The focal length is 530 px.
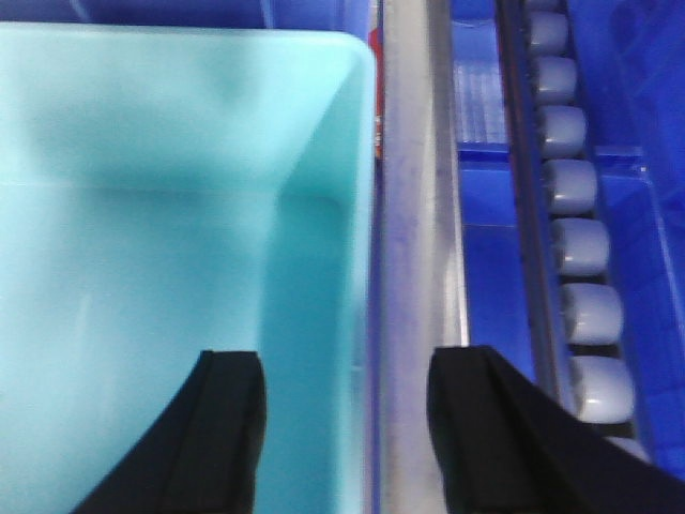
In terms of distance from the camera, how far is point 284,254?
0.873 ft

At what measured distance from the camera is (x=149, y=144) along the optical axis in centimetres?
23.3

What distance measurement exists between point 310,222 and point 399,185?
0.045 m

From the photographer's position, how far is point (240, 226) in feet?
0.828

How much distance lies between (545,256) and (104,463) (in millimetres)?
233

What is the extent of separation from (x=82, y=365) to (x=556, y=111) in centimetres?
28.3

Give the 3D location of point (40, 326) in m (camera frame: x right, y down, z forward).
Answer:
(-0.140, 0.040, 0.250)

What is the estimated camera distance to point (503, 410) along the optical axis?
0.091 meters

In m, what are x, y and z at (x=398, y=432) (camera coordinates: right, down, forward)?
(0.023, 0.076, 0.211)

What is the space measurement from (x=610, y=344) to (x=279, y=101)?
7.50 inches

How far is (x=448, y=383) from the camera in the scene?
0.099 metres

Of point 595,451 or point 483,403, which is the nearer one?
point 595,451

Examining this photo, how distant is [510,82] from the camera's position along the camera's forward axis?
0.341 metres

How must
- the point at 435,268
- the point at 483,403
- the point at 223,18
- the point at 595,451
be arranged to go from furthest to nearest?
the point at 435,268 > the point at 223,18 > the point at 483,403 > the point at 595,451

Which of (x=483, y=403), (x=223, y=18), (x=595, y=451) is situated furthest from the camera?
(x=223, y=18)

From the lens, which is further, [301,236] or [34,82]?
[301,236]

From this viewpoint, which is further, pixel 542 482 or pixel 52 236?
pixel 52 236

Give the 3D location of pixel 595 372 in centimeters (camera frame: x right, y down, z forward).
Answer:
(11.5, 5.9, 24.1)

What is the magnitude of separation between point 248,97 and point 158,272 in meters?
0.099

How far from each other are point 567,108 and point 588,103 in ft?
0.057

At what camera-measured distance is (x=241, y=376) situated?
0.100 metres

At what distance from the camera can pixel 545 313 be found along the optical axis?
0.867 ft

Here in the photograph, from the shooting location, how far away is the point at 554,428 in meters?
0.080
